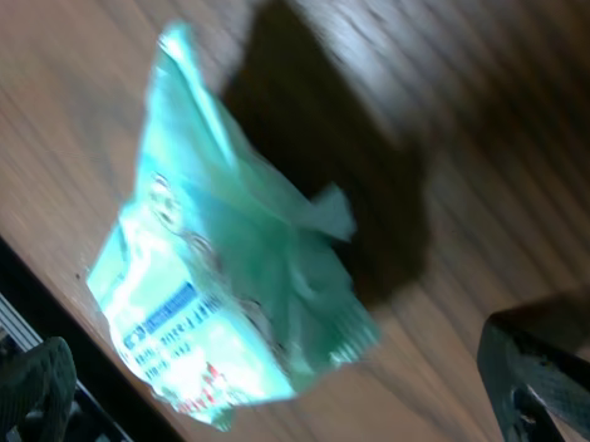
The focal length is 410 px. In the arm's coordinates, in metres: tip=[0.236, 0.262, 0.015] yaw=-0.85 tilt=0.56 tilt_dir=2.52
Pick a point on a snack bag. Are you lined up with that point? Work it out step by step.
Snack bag: pixel (219, 280)
Spot straight below the gripper: (266, 363)
Offset right in the picture ≈ -0.010 m
Offset up in the picture ≈ 0.022 m
Picture right, in the arm's axes = (cos(yaw), sin(yaw)) = (cos(-0.85), sin(-0.85)) = (0.660, -0.751)
Picture up, in the arm's axes = (-sin(yaw), cos(yaw)) = (0.751, 0.660)
Move = offset right × picture right + offset up × picture up = -0.010 × (0.660, -0.751) + 0.022 × (0.751, 0.660) = (0.010, 0.022) m
Target = tip + move = (0.236, 0.262) + (0.010, 0.022) = (0.246, 0.284) m
Distance to move = √(0.010² + 0.022²) = 0.024 m
Lined up (within 0.02 m)? 0.024 ≥ 0.02, so no
